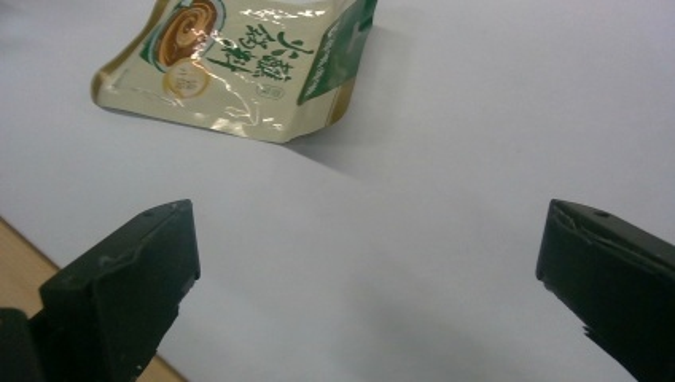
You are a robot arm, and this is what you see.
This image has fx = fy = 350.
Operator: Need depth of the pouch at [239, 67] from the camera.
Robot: 8.6 in
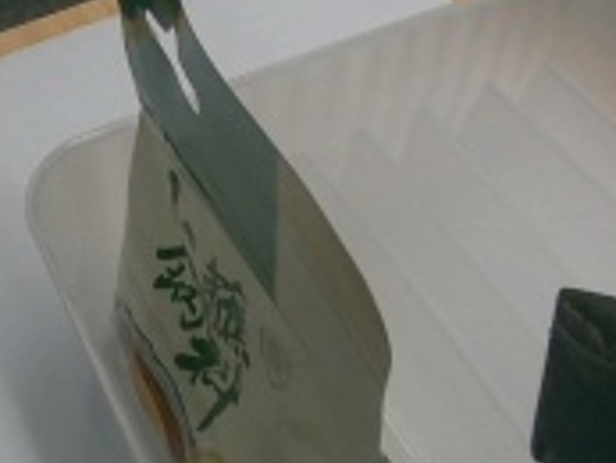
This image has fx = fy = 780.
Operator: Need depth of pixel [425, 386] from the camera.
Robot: 10.9 in
